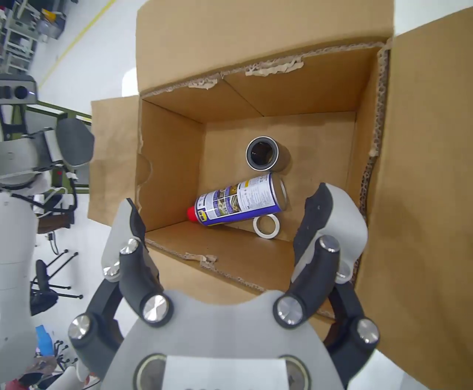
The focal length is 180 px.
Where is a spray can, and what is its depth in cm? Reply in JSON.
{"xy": [261, 195], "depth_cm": 26.9}
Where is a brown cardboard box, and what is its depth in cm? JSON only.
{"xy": [327, 110], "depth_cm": 25.2}
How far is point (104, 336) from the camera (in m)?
0.062
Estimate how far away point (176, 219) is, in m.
0.364
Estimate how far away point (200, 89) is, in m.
0.234
